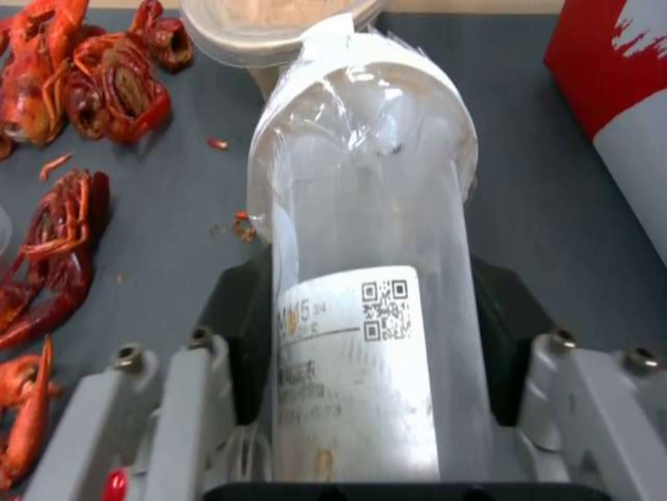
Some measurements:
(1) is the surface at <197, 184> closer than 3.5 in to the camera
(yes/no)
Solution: no
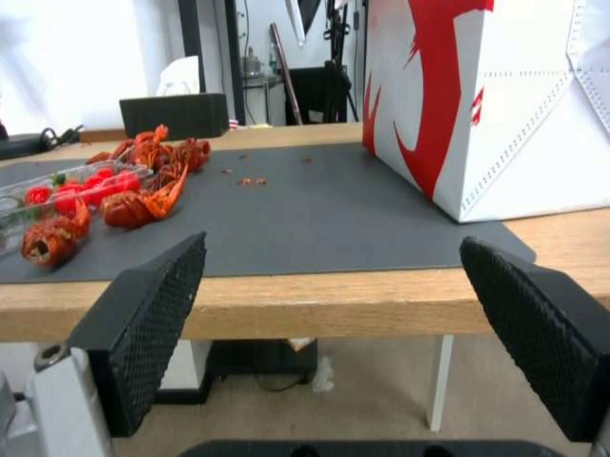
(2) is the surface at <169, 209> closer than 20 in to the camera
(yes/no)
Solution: yes
